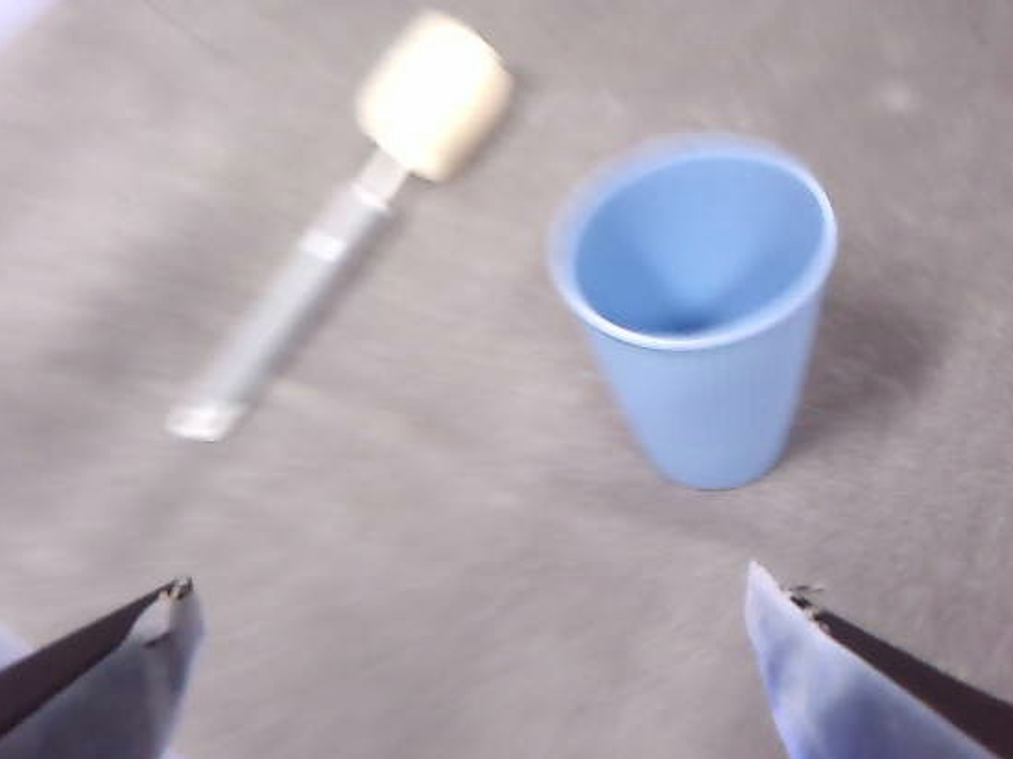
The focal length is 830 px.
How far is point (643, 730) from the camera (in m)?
0.289
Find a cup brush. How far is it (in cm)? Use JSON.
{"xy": [358, 202], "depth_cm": 47.3}
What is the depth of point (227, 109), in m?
0.581
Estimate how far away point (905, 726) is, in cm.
7.5
